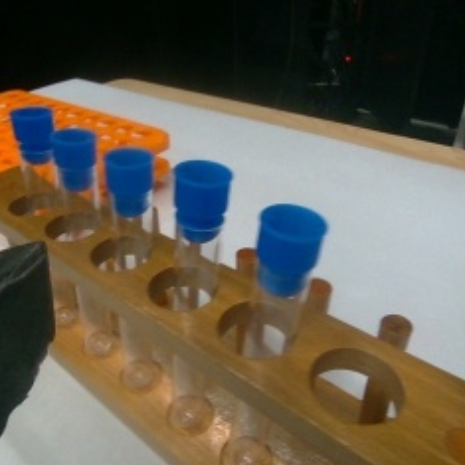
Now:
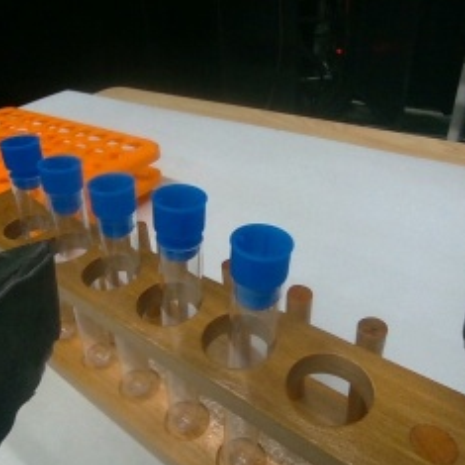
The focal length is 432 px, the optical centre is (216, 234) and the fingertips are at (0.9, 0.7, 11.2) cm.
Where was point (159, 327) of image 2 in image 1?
[171, 312]
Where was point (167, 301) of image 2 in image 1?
[179, 287]
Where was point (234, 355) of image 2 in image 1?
[250, 345]
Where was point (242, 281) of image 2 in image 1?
[270, 264]
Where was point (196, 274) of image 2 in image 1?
[213, 259]
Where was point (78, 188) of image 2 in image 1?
[90, 164]
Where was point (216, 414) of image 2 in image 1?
[221, 411]
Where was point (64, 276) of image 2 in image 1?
[71, 256]
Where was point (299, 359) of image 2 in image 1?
[323, 352]
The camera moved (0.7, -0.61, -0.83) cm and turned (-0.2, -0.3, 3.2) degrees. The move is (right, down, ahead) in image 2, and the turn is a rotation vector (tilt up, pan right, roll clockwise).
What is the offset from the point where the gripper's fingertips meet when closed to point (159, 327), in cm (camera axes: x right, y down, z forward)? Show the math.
Match in image 1: (171, 312)
Lens distortion: small
Corrected for the turn = (171, 312) rotated by (0.2, 0.3, -3.2) degrees = (178, 313)
Disparity in x = 178 - 159 = 19 px
Pixels from centre = 178 - 216 = -38 px
Depth = (focal length × move right - pixels from centre × move ahead) / disparity = (432 × 0.7 - (-38) × (-0.83)) / 19 = (302.4 - 31.54) / 19 = 270.86 / 19 = 14.3 cm
Right of the camera = (x - centre x) × depth / focal length = (159 - 216) × 14.3 / 432 = -1.9 cm
Down from the camera = (y - centre y) × depth / focal length = (327 - 234) × 14.3 / 432 = 3.1 cm
Offset = (right, down, depth) - fingertips = (-1.9, 3.1, 14.3) - (0.9, 0.7, 11.2) = (-2.8, 2.4, 3.1) cm
Would closing now pinch that exact spot? no
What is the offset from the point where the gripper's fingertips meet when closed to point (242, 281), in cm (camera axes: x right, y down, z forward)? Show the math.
Match in image 1: (270, 264)
Lens distortion: small
Corrected for the turn = (270, 264) rotated by (0.2, 0.3, -3.2) degrees = (274, 259)
Disparity in x = 274 - 242 = 32 px
Pixels from centre = 274 - 216 = 58 px
Depth = (focal length × move right - pixels from centre × move ahead) / disparity = (432 × 0.7 - 58 × (-0.83)) / 32 = (302.4 - (-48.14)) / 32 = 350.54 / 32 = 11.0 cm
Right of the camera = (x - centre x) × depth / focal length = (242 - 216) × 11.0 / 432 = 0.7 cm
Down from the camera = (y - centre y) × depth / focal length = (281 - 234) × 11.0 / 432 = 1.2 cm
Offset = (right, down, depth) - fingertips = (0.7, 1.2, 11.0) - (0.9, 0.7, 11.2) = (-0.2, 0.5, -0.2) cm
Would closing now pinch that exact spot? yes
